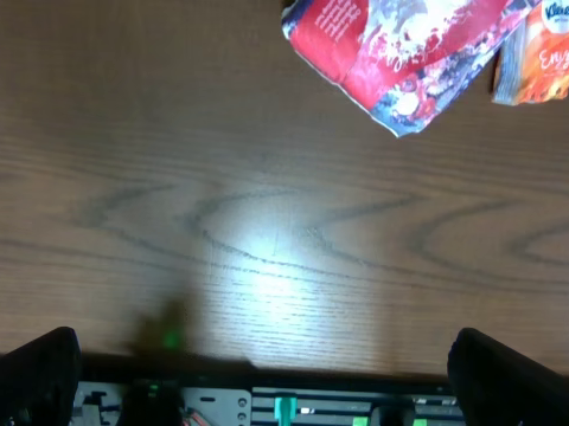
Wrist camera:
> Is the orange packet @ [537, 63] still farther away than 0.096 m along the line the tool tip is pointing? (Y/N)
Y
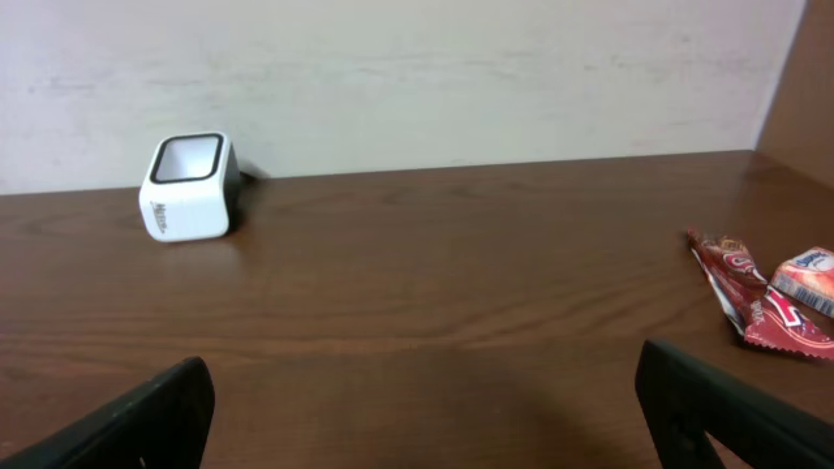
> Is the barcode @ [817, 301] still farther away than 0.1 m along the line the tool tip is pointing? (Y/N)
Y
